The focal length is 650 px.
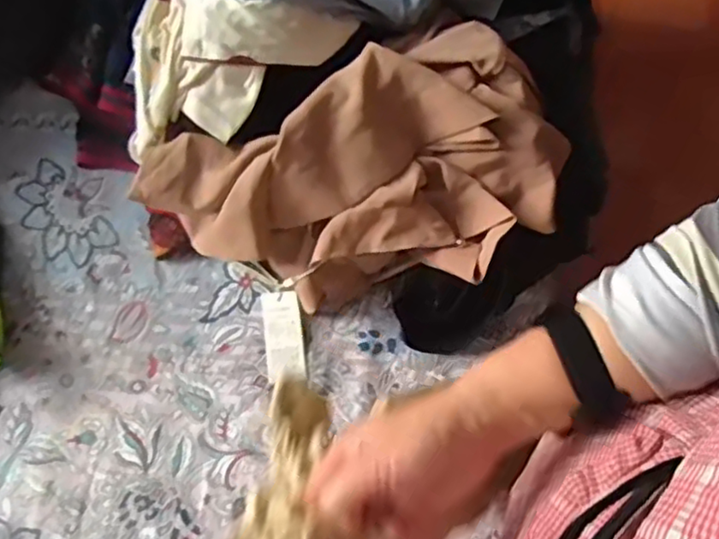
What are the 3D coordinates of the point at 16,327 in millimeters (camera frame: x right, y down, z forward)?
(-366, 63, 727)

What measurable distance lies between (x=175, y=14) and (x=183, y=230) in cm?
20.9

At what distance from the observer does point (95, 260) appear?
747 mm

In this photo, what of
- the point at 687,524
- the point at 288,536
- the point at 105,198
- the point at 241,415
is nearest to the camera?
the point at 687,524

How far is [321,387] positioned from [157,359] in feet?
0.586

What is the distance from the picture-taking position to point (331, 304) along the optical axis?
0.716m

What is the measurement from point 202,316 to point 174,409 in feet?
0.337

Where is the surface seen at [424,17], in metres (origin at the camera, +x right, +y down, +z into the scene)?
(0.069, -0.262, 0.700)

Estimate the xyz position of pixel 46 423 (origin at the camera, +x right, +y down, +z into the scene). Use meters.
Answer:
(-0.325, 0.161, 0.697)

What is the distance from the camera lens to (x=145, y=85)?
66.7 cm

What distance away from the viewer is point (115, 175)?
764mm

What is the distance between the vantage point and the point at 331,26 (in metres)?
0.661

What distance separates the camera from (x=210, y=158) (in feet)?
2.125

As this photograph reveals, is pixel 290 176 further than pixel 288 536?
Yes

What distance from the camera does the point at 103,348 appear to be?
71.1 centimetres

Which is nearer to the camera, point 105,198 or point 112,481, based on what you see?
point 112,481

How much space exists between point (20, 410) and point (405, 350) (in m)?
0.408

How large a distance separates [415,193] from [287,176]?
122 millimetres

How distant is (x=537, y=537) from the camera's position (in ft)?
1.128

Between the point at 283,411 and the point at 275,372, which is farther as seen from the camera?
the point at 275,372

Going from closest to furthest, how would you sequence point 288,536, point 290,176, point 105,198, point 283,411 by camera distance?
point 288,536 < point 283,411 < point 290,176 < point 105,198

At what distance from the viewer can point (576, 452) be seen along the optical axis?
14.87 inches

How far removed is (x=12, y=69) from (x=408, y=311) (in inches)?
20.28
